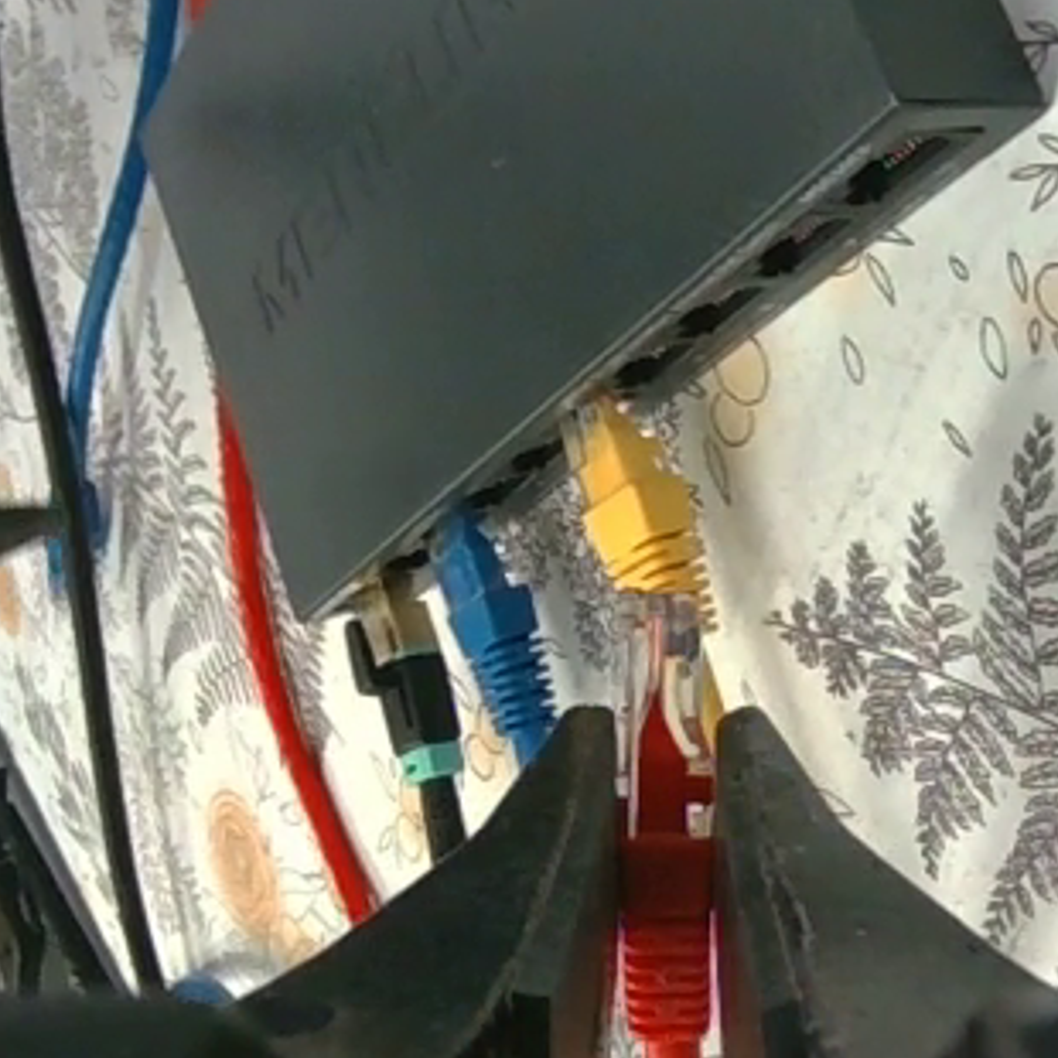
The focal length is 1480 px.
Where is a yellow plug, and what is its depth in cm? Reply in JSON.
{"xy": [639, 513], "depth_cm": 19.5}
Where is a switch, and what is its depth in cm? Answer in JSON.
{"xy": [581, 59], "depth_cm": 17.5}
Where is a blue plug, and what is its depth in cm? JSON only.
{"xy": [489, 626], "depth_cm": 23.0}
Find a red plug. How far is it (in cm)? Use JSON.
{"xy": [674, 831], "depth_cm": 14.1}
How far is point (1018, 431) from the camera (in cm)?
16.8
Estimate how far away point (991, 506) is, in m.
0.17
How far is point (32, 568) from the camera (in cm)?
45.7
